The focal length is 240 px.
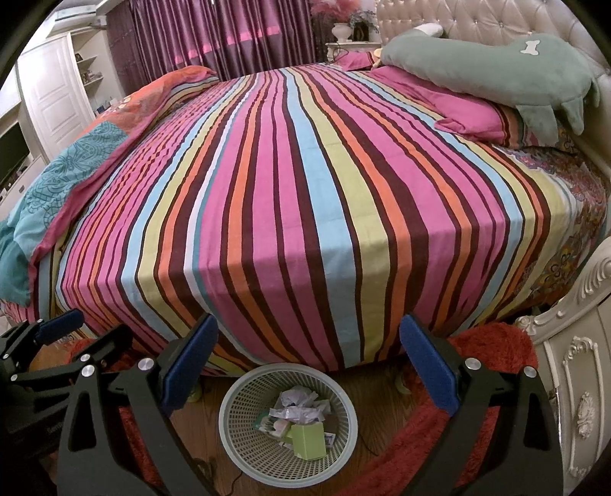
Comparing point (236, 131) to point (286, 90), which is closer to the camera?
point (236, 131)

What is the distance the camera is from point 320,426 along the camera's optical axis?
0.380m

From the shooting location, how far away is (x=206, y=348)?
0.093 meters

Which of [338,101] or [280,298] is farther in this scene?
[338,101]

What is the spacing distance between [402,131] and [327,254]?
288 mm

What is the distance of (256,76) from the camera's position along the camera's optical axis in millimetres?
1090

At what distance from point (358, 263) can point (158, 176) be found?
40.9cm

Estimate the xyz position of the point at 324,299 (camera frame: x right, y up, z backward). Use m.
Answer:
(0.016, -0.054, -0.258)

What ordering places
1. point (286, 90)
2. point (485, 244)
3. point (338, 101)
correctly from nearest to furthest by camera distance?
1. point (485, 244)
2. point (338, 101)
3. point (286, 90)

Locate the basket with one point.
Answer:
[237, 397]

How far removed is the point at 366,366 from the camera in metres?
0.572

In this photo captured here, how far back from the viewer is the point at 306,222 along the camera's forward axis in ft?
0.806

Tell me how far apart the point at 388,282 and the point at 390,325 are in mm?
94

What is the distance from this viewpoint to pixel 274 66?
2.100 metres

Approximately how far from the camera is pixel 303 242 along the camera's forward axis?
23.4cm

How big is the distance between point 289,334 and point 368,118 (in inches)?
16.36

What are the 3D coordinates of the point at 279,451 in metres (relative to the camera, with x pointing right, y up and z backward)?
(-0.071, -0.461, -0.389)

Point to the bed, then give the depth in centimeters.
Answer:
(290, 191), 27.4 centimeters

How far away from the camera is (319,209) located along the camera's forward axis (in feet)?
0.828
